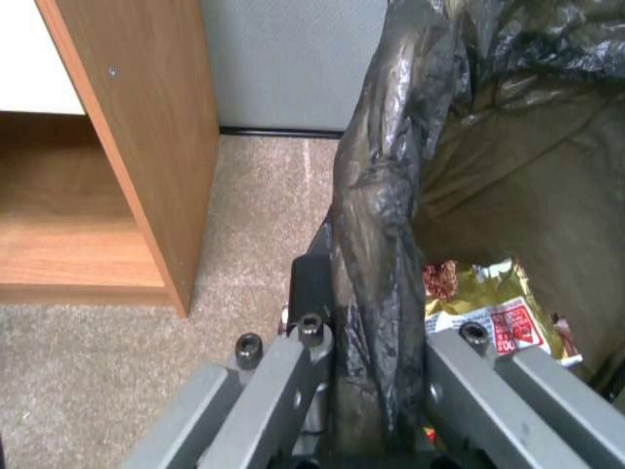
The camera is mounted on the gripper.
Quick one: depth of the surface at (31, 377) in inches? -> Roughly 18 inches.
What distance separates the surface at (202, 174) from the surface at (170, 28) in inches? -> It comes to 8 inches.
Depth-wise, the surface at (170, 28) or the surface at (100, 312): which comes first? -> the surface at (170, 28)
